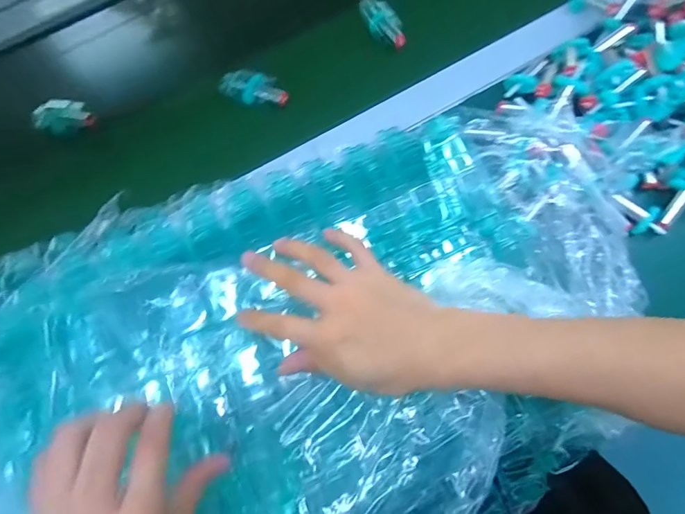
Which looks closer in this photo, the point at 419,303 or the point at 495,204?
the point at 419,303

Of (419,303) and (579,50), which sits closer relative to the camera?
(419,303)

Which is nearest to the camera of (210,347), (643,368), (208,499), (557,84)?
(643,368)

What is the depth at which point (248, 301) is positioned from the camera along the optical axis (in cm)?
34.9

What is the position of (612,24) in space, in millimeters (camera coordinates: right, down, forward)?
(283, -243, 414)

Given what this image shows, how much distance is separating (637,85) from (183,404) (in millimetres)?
510

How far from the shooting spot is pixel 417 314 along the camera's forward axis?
11.90 inches

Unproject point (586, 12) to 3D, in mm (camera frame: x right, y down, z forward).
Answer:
(267, -267, 432)

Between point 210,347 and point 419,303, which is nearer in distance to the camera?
point 419,303

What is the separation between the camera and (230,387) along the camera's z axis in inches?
13.13

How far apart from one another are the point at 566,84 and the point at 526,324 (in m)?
0.25

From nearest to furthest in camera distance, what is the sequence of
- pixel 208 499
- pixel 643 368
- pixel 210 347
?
pixel 643 368 → pixel 208 499 → pixel 210 347

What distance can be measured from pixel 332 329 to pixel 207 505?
0.544 feet

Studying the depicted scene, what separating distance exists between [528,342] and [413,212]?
0.15 metres

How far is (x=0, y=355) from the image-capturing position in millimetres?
333

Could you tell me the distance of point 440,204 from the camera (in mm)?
379

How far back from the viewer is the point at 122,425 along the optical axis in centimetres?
23.5

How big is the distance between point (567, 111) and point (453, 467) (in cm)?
35.2

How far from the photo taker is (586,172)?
0.36 metres

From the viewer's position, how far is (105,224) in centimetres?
38.7

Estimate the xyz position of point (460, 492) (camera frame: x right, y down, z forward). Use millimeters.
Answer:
(88, 176, 297)

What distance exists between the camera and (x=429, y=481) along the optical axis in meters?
0.32

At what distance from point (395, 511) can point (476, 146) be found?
0.33 m
